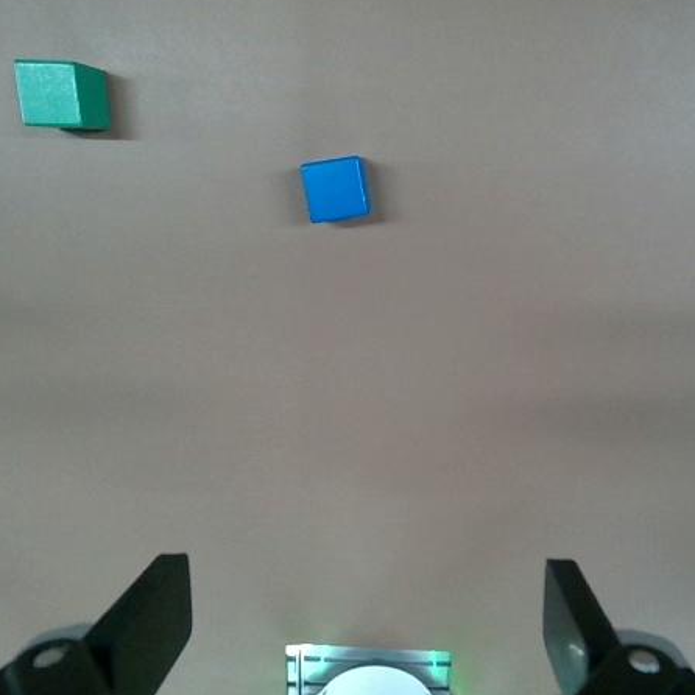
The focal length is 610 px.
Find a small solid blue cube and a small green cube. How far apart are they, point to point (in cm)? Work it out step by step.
Small solid blue cube: pixel (335, 183), depth ~ 50.8 cm
Small green cube: pixel (61, 94), depth ~ 48.1 cm
Gap in the image plane ~ 22.8 cm
Depth gap = 50.8 - 48.1 = 2.7 cm
Straight-line distance = sqrt(gap in the image plane**2 + depth gap**2) = sqrt(22.8**2 + 2.7**2) = 23.0 cm
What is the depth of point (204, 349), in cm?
59.9
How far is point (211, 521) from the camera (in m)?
0.656
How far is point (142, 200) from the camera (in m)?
0.556
